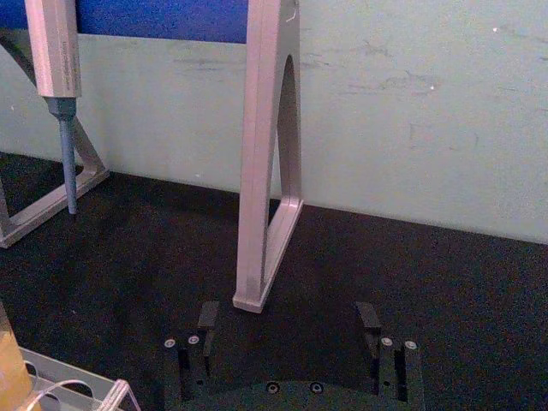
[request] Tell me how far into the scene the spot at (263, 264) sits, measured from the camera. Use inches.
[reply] It's about 10.9 in away.
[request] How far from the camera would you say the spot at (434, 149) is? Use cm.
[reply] About 35.0 cm.
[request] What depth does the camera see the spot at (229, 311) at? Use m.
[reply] The spot at (229, 311) sits about 0.290 m away.
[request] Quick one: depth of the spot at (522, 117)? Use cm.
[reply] Around 31.3 cm.
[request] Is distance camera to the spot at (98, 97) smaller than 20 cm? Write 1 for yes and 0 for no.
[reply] 0
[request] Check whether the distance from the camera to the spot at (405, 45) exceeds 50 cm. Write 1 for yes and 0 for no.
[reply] 0
